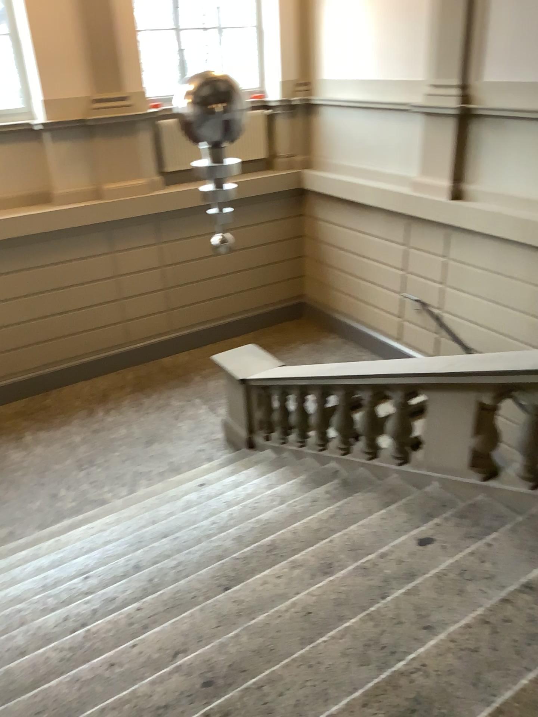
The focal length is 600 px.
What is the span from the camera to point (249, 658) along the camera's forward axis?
2.44m

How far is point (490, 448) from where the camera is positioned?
3270 mm

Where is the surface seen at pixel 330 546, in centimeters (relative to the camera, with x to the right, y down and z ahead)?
(34, 106, 322)

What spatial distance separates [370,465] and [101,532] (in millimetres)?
2052

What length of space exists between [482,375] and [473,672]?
59.3 inches

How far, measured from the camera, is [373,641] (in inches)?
90.6

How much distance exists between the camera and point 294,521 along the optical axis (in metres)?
3.70

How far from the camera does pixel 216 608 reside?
2902mm

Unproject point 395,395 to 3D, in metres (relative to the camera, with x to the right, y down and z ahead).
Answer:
(0.84, 0.29, 3.92)

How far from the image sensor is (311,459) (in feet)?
15.9

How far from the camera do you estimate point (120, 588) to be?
3.37m

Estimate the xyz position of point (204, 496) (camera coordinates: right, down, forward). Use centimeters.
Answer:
(-50, 114, 468)

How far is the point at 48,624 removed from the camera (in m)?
3.17

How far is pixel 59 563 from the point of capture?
13.2ft

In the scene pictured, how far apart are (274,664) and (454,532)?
1176 millimetres

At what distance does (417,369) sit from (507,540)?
3.45 feet

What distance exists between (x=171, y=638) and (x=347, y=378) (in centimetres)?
190
